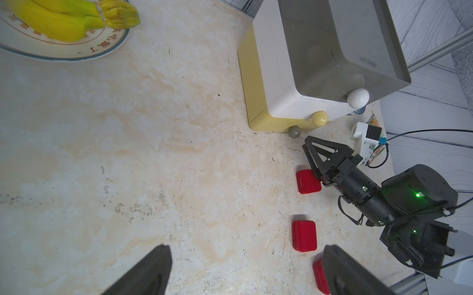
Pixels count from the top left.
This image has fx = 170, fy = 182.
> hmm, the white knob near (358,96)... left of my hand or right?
Right.
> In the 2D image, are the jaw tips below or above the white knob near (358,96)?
Below.
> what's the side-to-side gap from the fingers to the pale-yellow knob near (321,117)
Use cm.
Right by 14.7 centimeters.
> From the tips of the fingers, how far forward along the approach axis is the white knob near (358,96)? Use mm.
189 millimeters.
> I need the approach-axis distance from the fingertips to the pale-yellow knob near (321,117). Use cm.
24.3 centimeters.
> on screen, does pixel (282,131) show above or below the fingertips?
Above.
